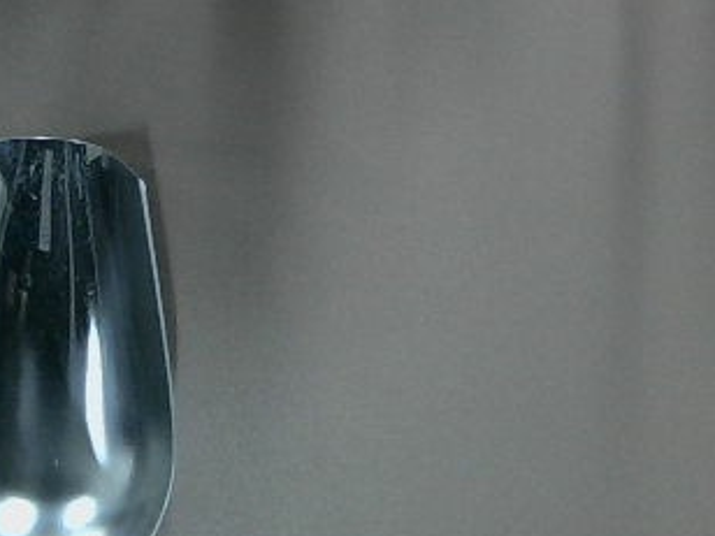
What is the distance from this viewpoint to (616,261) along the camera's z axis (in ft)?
1.242

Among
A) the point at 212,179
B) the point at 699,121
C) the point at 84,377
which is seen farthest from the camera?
the point at 699,121

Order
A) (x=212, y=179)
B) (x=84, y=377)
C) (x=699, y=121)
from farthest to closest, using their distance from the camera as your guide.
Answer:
(x=699, y=121)
(x=212, y=179)
(x=84, y=377)

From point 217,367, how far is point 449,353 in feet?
0.257

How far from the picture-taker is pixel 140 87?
0.350 metres

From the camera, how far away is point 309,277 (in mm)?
363

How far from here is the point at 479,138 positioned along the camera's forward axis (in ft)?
1.209

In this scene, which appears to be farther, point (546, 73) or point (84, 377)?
point (546, 73)

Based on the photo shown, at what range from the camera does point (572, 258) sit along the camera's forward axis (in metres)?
0.376

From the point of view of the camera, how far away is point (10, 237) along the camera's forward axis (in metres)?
0.323

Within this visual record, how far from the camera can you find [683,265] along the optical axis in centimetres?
38.2

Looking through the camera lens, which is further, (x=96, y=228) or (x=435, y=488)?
(x=435, y=488)

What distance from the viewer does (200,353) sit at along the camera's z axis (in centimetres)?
36.0

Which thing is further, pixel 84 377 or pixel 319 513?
pixel 319 513

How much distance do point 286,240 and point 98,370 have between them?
76 mm

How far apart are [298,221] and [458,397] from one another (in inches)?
3.16

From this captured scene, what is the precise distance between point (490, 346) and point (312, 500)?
79mm

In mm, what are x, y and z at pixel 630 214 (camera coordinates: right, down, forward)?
(92, -19, 378)

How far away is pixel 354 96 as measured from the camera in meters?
0.361

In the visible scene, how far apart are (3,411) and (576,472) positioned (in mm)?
191

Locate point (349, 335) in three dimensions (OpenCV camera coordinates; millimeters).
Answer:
(-3, 22, 366)

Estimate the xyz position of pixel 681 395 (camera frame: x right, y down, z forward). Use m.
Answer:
(0.109, 0.042, 0.385)
